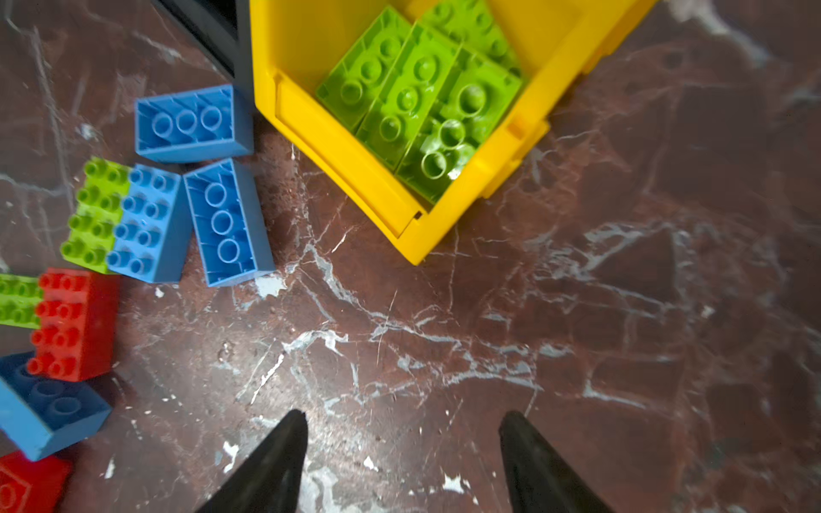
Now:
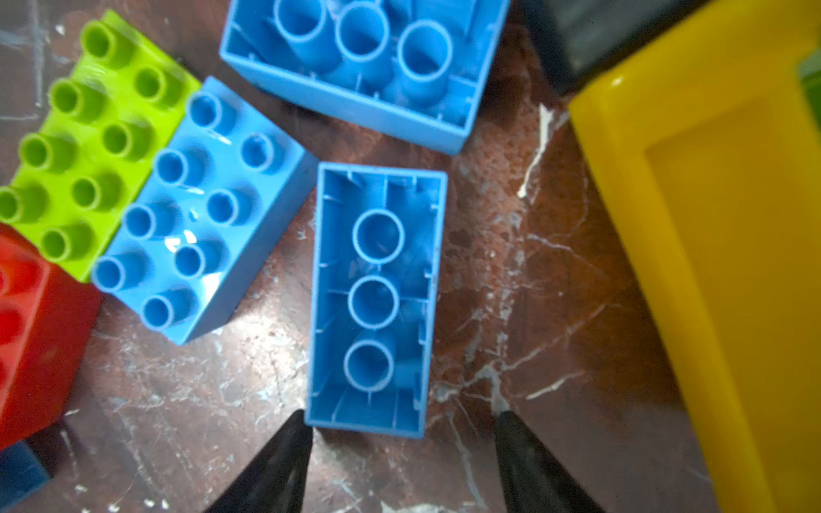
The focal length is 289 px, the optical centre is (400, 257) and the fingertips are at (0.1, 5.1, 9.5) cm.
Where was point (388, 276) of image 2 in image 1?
[224, 209]
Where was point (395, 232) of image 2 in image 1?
[222, 190]
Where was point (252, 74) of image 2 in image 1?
[151, 155]
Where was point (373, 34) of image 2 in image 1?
[190, 120]
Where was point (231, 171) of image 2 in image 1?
[153, 197]
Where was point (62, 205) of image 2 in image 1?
[90, 242]
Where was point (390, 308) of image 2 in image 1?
[229, 222]
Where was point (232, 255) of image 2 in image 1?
[163, 232]
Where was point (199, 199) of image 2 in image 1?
[143, 214]
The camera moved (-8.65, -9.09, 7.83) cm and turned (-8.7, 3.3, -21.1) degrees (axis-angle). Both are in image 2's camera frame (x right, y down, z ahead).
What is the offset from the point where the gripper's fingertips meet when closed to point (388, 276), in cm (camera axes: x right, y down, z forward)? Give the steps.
In image 1: (224, 209)
Lens distortion: small
Corrected for the turn = (224, 209) rotated by (8.7, -3.3, 21.1) degrees = (231, 90)
Shift in y = 90 − 276 = -186 px
Pixels from centre = 90 − 257 = -167 px
Depth = (focal length × move down − pixels from centre × move ahead) / shift = (289 × (-9.09) − (-167) × 7.83) / (-186) = (-2627.01 − (-1307.61)) / (-186) = -1319.4 / (-186) = 7.1 cm
Right of the camera = (x − centre x) × depth / focal length = (388 − 400) × 7.1 / 289 = -0.3 cm
Down from the camera = (y − centre y) × depth / focal length = (276 − 257) × 7.1 / 289 = 0.5 cm
Offset = (right, down, depth) − fingertips = (-0.3, 0.5, 7.1) − (0.1, 5.1, 9.5) = (-0.4, -4.6, -2.4) cm
Is that point where the fingertips would close? no
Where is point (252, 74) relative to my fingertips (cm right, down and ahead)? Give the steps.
In image 1: (151, 155)
Lens distortion: small
Corrected for the turn = (151, 155) rotated by (8.7, -3.3, 21.1) degrees = (166, -6)
Shift in x = 166 − 252 = -86 px
Pixels from centre = 166 − 400 = -234 px
Depth = (focal length × move right − pixels from centre × move ahead) / shift = (289 × (-8.65) − (-234) × 7.83) / (-86) = (-2499.85 − (-1832.22)) / (-86) = -667.63 / (-86) = 7.8 cm
Right of the camera ≈ -4.0 cm
Down from the camera ≈ -4.6 cm
Offset = (right, down, depth) − fingertips = (-4.0, -4.6, 7.8) − (0.1, 5.1, 9.5) = (-4.1, -9.7, -1.7) cm
Is that point where the fingertips would close? no
